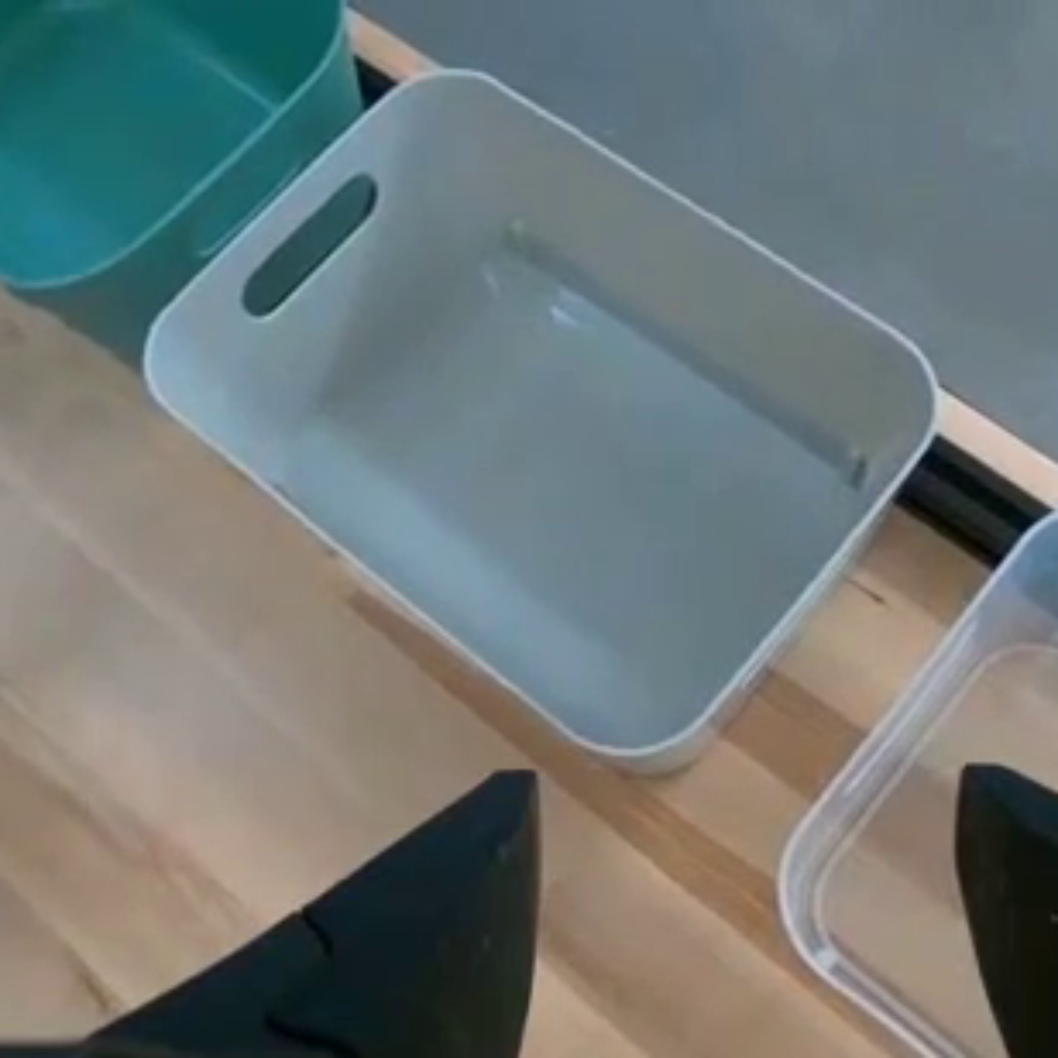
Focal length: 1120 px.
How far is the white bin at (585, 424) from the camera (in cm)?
36.2
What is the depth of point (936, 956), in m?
0.33
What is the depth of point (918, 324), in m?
1.36
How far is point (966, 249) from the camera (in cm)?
139.4
